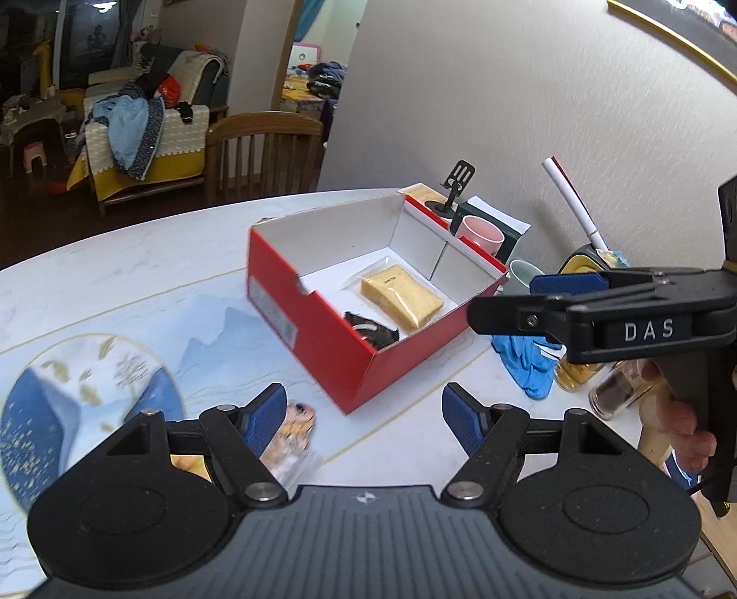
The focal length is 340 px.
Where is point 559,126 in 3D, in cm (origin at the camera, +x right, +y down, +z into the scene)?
(43.8, -40.5, 60.6)

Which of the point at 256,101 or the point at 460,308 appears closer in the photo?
the point at 460,308

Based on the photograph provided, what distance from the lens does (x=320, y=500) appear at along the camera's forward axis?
0.06m

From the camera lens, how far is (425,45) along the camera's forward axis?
0.75 meters

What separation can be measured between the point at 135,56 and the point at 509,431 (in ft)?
14.82

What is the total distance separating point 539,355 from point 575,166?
0.46 meters

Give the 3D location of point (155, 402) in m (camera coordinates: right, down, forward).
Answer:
(-0.216, 0.099, 0.299)

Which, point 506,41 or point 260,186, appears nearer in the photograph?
point 506,41

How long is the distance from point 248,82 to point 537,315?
2167mm

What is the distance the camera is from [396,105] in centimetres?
90.8

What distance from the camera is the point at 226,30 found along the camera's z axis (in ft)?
4.74

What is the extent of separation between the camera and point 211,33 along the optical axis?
1.58 m

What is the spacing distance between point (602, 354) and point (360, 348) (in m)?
0.21

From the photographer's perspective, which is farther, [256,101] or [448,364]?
[256,101]

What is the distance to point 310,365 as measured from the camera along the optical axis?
37.3 centimetres

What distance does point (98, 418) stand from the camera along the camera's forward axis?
26.2cm

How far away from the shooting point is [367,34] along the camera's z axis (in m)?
0.86

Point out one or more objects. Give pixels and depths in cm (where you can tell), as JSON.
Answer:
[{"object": "dark snack packet", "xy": [371, 330]}, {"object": "wrapped yellow bread slice", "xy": [401, 297], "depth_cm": 46.9}, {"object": "orange snack packet", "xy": [297, 426], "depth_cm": 30.2}, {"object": "red box", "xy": [323, 332], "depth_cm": 32.8}]
